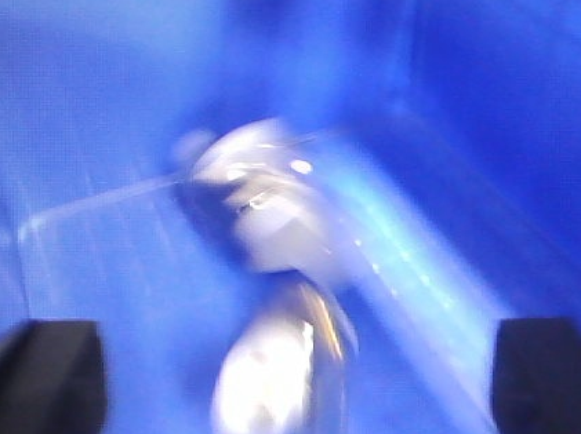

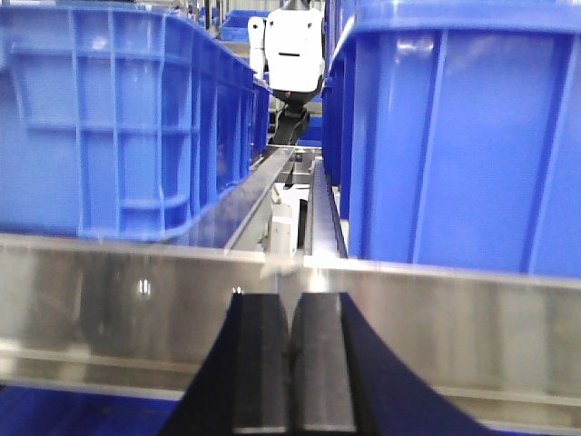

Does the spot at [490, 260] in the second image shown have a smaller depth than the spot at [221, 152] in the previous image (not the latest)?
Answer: yes
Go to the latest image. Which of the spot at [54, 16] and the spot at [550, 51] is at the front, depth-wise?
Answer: the spot at [550, 51]
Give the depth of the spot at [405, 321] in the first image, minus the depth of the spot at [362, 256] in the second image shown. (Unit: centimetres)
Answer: 8.4 cm
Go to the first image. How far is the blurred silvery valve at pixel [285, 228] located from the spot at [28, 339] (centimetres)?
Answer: 30.4 cm
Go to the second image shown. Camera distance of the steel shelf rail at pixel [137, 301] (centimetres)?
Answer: 26.3 cm
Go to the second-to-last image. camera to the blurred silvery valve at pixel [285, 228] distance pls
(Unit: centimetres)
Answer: 40.4 cm
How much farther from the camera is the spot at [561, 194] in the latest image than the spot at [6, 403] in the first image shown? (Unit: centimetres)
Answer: 17.0 cm
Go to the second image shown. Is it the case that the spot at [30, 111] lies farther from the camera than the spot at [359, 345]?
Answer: yes
